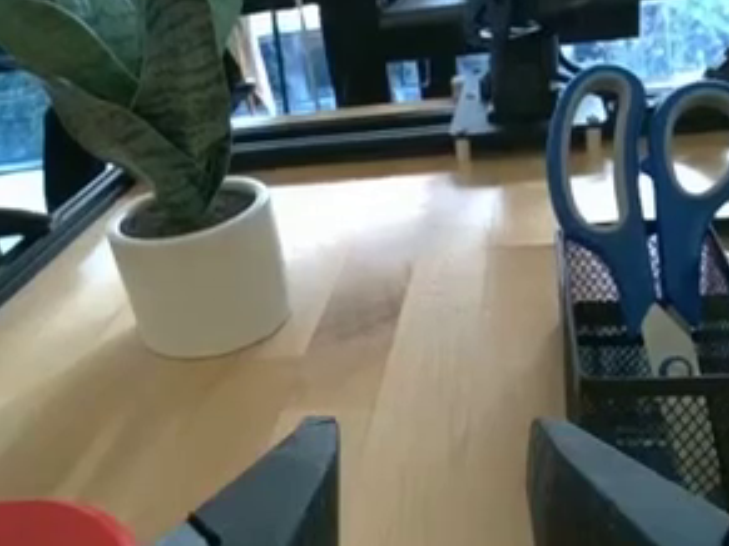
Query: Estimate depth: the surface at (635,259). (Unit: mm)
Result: 280 millimeters.
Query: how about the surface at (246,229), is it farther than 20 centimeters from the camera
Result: Yes.
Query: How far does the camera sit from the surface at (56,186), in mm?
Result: 2705 millimeters.
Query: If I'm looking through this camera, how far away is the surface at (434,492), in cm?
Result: 33.4 centimeters.
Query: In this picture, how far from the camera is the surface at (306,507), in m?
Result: 0.076 meters.
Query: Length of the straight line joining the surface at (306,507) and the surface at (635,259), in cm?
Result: 22.8 centimeters.
